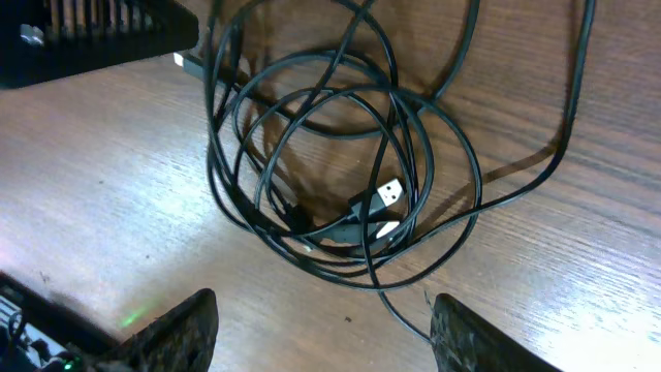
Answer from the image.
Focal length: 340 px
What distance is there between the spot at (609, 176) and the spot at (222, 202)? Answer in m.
About 0.223m.
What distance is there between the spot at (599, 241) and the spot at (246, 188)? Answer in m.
About 0.201m.
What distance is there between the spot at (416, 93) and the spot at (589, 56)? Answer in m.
About 0.071m.
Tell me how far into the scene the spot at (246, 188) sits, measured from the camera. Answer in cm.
About 23.1cm.
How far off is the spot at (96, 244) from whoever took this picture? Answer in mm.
About 328mm.
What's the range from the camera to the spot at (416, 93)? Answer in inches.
About 6.6in.
